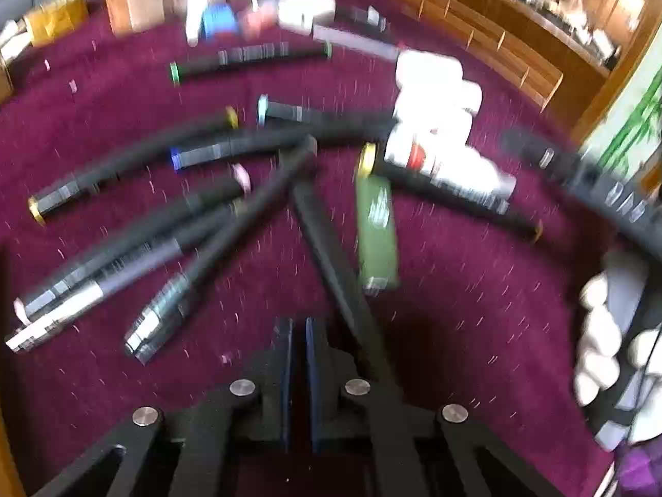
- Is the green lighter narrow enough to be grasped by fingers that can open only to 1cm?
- No
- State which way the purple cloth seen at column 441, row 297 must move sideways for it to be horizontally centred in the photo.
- Left
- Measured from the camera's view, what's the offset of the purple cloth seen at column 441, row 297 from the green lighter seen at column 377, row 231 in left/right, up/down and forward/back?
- 3.7cm right / 3.6cm down / 0.2cm back
